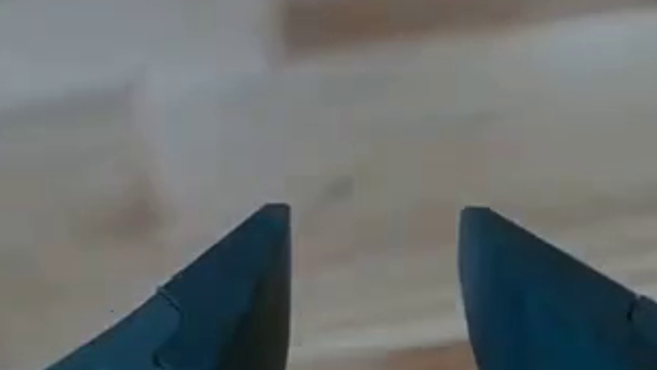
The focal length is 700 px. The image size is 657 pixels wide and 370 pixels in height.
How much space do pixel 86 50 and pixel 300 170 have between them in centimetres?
6.8

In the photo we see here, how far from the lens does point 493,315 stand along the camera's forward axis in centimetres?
9.2

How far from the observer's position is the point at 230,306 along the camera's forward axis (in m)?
0.071

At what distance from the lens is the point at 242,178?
0.199m

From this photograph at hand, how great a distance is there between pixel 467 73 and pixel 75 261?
0.413 feet

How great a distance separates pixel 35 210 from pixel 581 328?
17.1cm

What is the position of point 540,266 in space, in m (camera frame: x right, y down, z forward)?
(0.025, 0.010, 0.085)

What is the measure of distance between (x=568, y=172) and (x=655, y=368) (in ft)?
0.476

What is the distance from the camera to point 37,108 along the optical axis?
0.629 feet

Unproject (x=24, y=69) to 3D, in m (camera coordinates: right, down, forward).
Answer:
(-0.084, -0.032, 0.188)

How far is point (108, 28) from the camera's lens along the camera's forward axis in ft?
0.608

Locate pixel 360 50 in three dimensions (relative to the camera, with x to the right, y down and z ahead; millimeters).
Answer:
(9, -37, 188)

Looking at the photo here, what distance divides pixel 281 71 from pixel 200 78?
2.3 cm

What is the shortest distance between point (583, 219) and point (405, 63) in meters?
0.070

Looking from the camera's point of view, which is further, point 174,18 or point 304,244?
point 304,244

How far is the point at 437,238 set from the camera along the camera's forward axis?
206 millimetres

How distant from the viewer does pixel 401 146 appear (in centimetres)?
19.7

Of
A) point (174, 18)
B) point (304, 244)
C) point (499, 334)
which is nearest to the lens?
point (499, 334)

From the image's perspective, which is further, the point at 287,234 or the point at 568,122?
the point at 568,122

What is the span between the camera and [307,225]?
8.02 inches

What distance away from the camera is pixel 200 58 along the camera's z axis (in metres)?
0.188

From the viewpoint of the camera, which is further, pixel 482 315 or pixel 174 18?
pixel 174 18

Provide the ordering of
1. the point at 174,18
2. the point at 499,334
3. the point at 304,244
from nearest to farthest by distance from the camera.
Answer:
the point at 499,334 < the point at 174,18 < the point at 304,244
